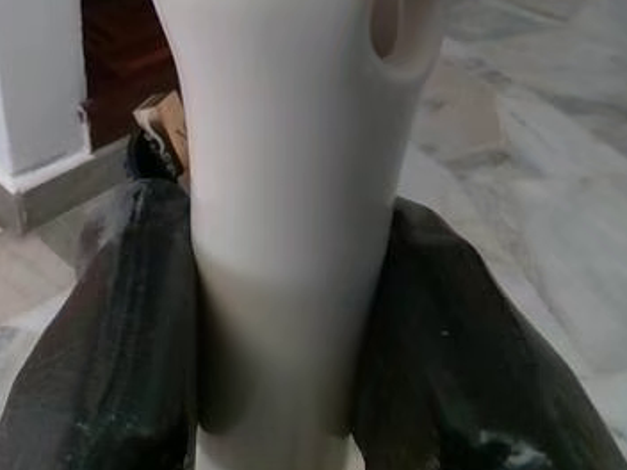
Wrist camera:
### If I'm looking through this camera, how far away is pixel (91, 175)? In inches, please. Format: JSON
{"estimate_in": 46.2}

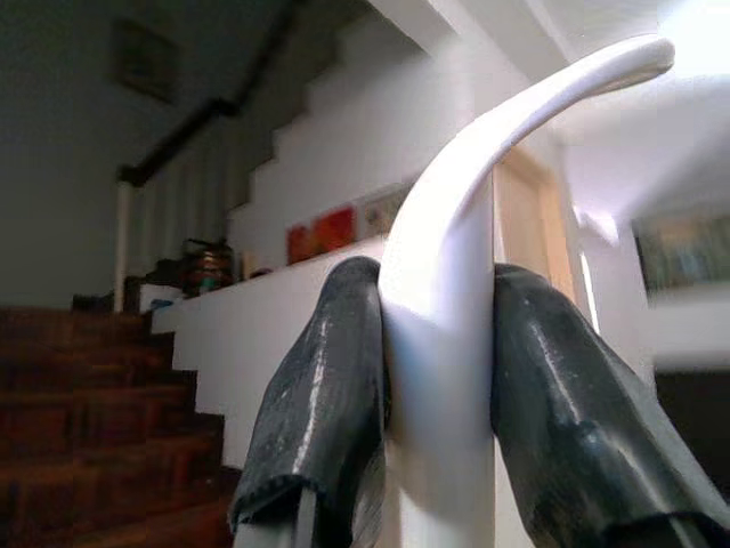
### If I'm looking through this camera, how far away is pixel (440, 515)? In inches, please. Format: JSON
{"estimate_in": 3.3}

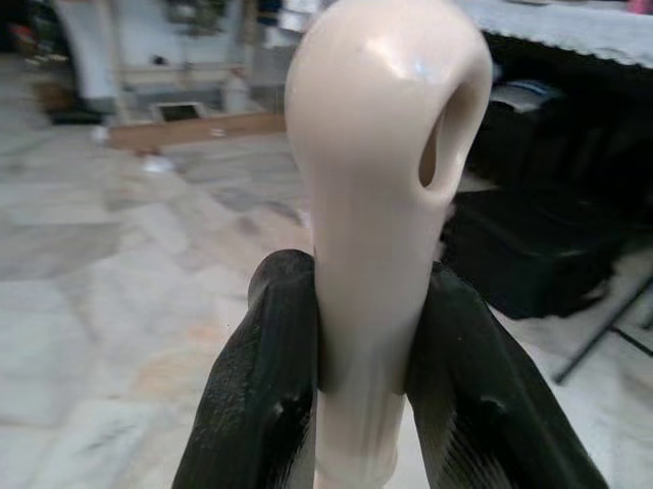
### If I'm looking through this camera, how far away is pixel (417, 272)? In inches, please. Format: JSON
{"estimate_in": 2.7}

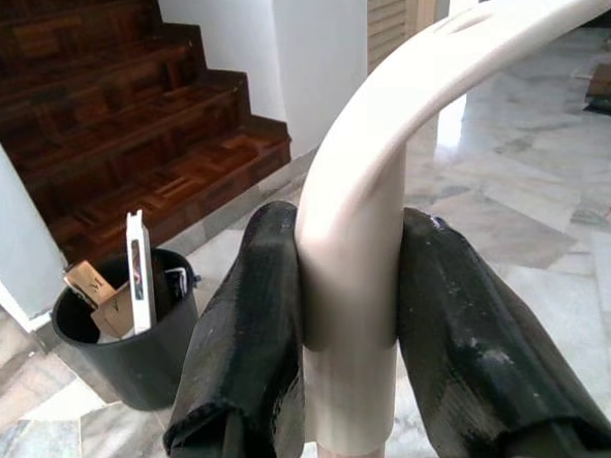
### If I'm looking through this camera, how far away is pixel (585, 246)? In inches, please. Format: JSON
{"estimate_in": 48.0}

